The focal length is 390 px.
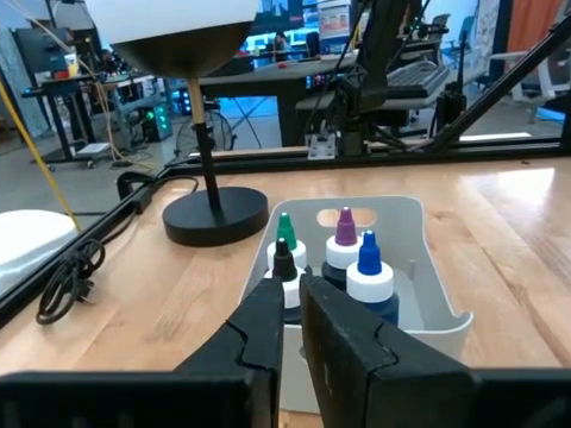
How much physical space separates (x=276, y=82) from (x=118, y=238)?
0.774 meters

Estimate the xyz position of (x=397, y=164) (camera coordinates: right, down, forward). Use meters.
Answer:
(0.204, -0.090, 0.727)

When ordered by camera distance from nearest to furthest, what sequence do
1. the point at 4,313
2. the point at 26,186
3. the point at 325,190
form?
the point at 4,313 → the point at 325,190 → the point at 26,186

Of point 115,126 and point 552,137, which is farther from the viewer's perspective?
point 115,126

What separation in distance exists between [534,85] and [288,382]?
12.715ft

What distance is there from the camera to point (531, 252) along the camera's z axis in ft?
1.387

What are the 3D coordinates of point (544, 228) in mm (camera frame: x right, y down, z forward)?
(297, 17, 469)

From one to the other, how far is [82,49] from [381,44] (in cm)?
398.1

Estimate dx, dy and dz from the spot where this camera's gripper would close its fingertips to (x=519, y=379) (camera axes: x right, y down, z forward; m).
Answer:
(0.021, -0.005, -0.073)

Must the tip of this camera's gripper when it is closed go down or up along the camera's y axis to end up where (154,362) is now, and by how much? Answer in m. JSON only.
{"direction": "down", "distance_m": 0.104}

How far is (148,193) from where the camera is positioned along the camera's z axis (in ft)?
2.169

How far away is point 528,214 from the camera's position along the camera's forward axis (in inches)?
19.80

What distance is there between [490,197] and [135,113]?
15.030 ft

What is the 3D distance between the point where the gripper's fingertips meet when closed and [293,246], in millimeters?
155

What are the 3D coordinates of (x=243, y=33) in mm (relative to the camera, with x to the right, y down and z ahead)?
(-48, -203, 433)

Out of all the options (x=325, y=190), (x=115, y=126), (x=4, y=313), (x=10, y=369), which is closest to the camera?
(x=10, y=369)

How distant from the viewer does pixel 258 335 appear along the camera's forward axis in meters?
0.069

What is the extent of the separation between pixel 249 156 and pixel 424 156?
0.341 meters

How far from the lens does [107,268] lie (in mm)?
463

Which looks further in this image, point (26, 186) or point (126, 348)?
point (26, 186)

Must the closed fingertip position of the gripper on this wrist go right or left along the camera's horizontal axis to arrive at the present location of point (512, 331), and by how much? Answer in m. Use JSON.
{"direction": "right", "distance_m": 0.179}

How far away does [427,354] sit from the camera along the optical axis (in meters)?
0.064

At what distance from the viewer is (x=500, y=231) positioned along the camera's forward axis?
471 millimetres

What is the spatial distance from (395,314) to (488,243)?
0.264m

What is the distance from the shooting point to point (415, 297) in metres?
0.365

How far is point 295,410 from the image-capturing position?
0.860 feet
